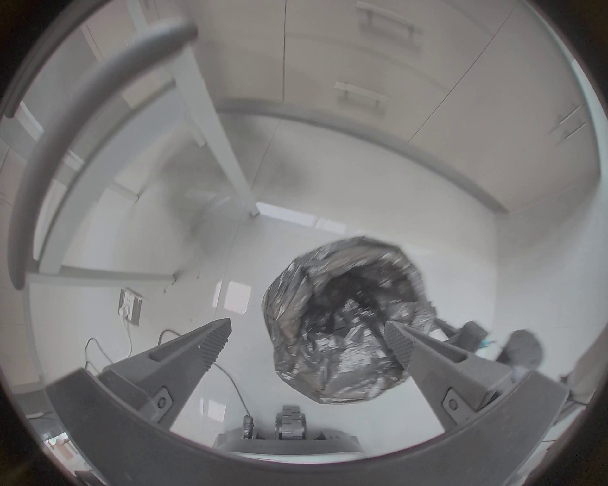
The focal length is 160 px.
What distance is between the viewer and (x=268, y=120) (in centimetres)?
55.7

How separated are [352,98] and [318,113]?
16.5 centimetres

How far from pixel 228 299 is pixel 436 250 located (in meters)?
0.742

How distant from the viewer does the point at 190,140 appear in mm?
509

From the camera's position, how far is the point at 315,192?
20.13 inches

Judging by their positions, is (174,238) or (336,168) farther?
(336,168)

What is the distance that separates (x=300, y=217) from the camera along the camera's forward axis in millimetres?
491

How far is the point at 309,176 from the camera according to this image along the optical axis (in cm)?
52.0

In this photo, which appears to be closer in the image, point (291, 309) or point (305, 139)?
point (291, 309)

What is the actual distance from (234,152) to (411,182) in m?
0.686

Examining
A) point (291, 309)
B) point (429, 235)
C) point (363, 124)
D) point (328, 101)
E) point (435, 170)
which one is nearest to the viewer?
point (291, 309)

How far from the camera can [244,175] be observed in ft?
1.640

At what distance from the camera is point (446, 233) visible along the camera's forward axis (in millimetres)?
544

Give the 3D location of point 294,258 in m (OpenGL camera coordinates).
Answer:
(-0.028, -0.043, -0.466)

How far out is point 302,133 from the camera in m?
0.557

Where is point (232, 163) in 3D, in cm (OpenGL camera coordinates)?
(-12.2, 13.5, -24.7)

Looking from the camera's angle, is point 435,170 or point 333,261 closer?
point 333,261

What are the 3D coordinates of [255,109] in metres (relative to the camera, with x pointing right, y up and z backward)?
(-0.199, 0.545, -0.537)

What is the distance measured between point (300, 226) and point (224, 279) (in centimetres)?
26.9

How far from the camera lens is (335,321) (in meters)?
0.283

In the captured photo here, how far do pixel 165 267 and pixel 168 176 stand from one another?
33.8cm

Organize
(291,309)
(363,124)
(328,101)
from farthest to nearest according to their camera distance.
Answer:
(363,124) > (328,101) > (291,309)

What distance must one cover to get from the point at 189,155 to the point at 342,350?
75.2 centimetres
